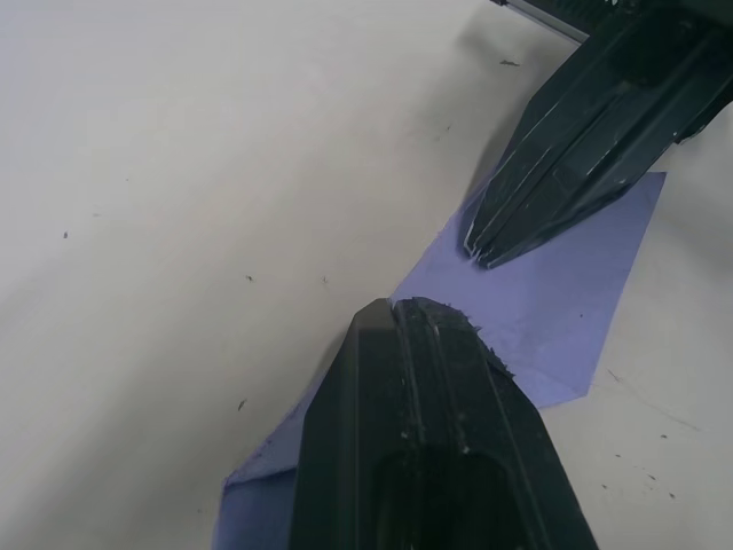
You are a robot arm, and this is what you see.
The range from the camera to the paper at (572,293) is 0.105 m.
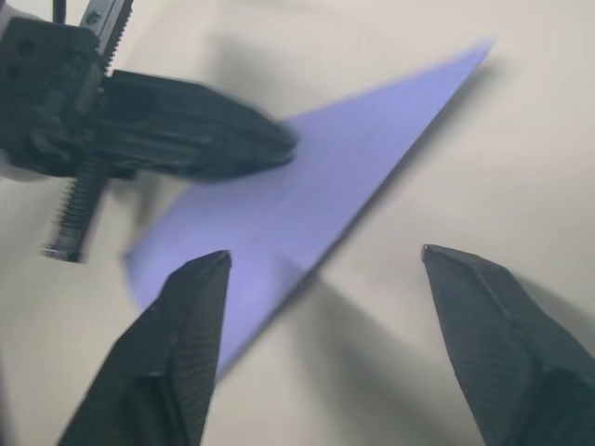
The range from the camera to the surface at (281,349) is 0.130 m.
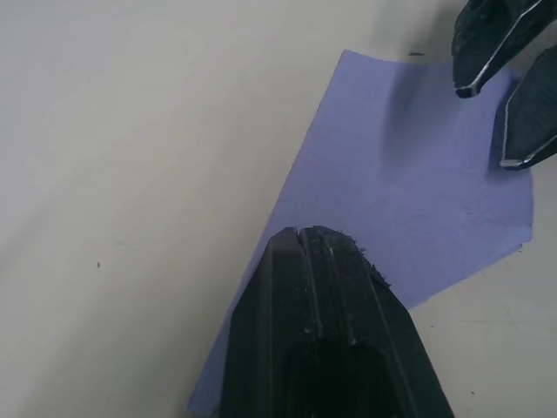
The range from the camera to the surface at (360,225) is 0.102 m.
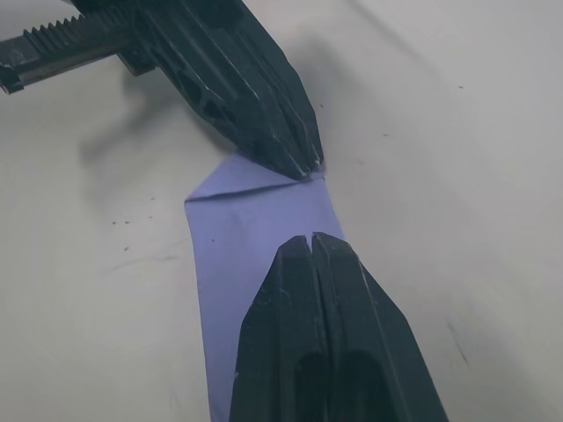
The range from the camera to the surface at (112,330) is 0.096 m.
